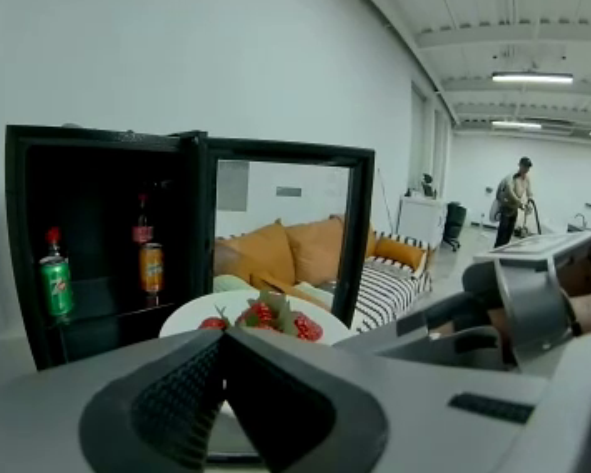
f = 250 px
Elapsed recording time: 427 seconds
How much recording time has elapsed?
The elapsed recording time is 427 seconds.
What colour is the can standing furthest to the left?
Mostly green
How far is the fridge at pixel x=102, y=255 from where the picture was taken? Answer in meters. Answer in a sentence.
The image puts the fridge at pixel x=102, y=255 at a depth of 0.550 m.
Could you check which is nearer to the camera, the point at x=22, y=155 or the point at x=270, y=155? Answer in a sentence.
Between the point at x=22, y=155 and the point at x=270, y=155, the one closer to the camera is the point at x=22, y=155.
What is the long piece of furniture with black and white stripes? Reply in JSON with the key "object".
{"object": "sofa"}
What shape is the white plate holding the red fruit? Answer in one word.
Round
